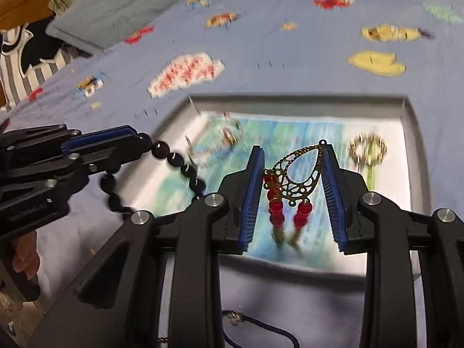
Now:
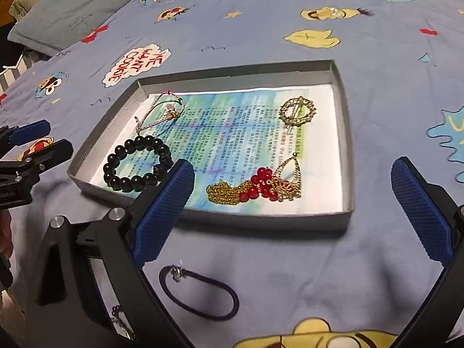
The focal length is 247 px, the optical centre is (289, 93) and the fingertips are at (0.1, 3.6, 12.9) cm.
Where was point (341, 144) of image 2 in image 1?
[414, 191]
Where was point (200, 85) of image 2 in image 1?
[260, 109]
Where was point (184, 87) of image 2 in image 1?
[242, 110]
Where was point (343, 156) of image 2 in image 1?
[415, 204]
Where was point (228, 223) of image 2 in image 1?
[291, 276]
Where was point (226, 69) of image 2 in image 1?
[291, 96]
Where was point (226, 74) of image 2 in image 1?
[290, 100]
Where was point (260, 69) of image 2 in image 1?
[329, 99]
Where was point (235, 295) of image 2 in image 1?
[296, 343]
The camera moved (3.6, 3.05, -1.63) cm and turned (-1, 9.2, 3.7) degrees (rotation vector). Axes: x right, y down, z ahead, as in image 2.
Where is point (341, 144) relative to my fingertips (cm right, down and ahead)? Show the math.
In image 1: (414, 191)
Lens distortion: too large to triangulate
Estimated depth ~ 21.6 cm
Right of the camera ~ 4.7 cm
Down from the camera ~ 4.5 cm
Offset = (right, down, depth) - fingertips = (4.7, 4.5, 21.6) - (0.1, 3.6, 12.9) = (4.6, 0.9, 8.7) cm
Would the fingertips close on that exact spot? no
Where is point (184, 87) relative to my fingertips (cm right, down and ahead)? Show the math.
In image 1: (242, 110)
Lens distortion: small
With the camera's turn undone = (242, 110) rotated by (1, -9.2, -3.7) degrees = (200, 111)
Shift in y = 111 - 87 = 24 px
Pixels from centre = 111 - 93 = 18 px
Depth = (focal length * move down - pixels from centre * move ahead) / shift = (247 * 3.05 - 18 * (-1.63)) / 24 = (753.35 - (-29.34)) / 24 = 782.69 / 24 = 32.6 cm
Right of the camera ~ -14.9 cm
Down from the camera ~ -0.9 cm
Offset = (right, down, depth) - fingertips = (-14.9, -0.9, 32.6) - (0.1, 3.6, 12.9) = (-15.0, -4.5, 19.7) cm
Would the fingertips close on that exact spot? no
